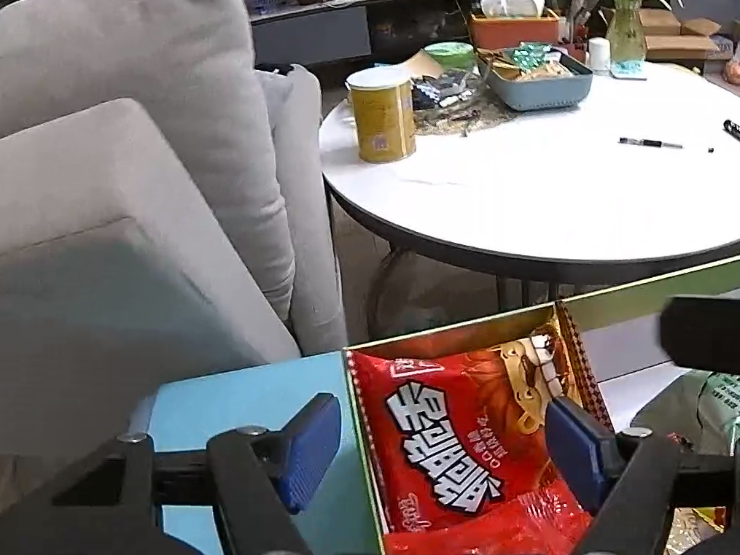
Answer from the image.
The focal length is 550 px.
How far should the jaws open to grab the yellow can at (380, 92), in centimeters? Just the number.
7.7
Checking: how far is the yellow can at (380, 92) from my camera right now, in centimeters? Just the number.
67.5
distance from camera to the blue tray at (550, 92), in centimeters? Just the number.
81.8
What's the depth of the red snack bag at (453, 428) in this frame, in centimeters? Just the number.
21.6
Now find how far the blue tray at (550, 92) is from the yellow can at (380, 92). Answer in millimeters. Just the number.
295
